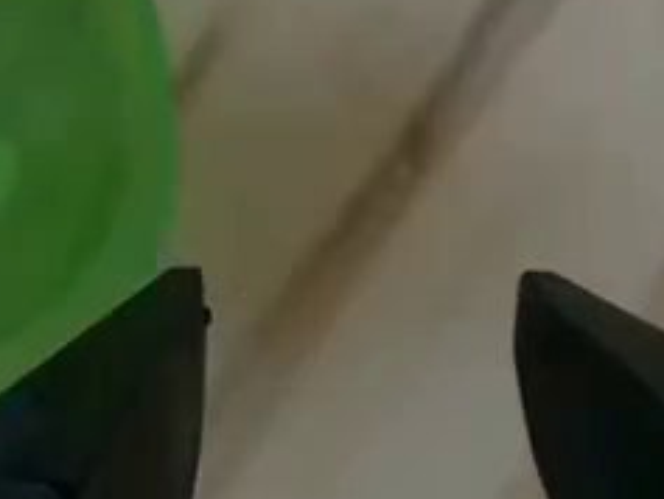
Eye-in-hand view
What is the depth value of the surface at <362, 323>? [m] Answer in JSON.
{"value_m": 0.176}
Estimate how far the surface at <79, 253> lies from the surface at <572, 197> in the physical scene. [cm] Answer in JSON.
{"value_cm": 9.2}
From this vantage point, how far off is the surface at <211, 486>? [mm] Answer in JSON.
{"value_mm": 180}
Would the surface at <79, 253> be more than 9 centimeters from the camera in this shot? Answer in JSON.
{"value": true}
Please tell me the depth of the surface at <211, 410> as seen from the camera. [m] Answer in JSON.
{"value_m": 0.178}
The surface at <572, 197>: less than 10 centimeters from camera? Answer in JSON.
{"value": false}
